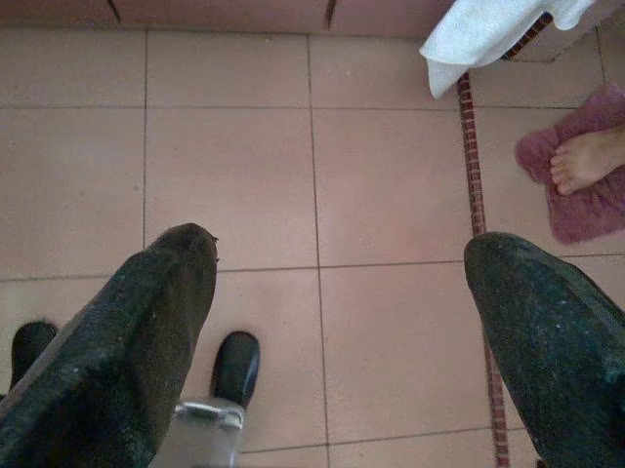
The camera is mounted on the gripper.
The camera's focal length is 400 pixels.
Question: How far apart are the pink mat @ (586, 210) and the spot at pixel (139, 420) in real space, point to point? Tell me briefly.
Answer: Approximately 88.0 cm.

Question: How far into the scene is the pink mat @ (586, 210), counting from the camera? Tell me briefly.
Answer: Somewhere near 74.0 cm.

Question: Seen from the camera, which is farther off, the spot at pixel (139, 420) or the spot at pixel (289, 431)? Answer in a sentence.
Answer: The spot at pixel (289, 431) is more distant.

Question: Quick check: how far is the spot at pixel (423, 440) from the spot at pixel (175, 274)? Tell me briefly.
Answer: Best guess: 72.8 cm.

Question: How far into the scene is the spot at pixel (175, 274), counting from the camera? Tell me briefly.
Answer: 7.3 cm, roughly.

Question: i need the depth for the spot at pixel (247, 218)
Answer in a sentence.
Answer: It's 69.0 cm away.

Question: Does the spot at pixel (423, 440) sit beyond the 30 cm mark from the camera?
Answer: yes

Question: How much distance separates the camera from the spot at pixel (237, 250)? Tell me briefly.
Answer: Close to 68.0 cm.

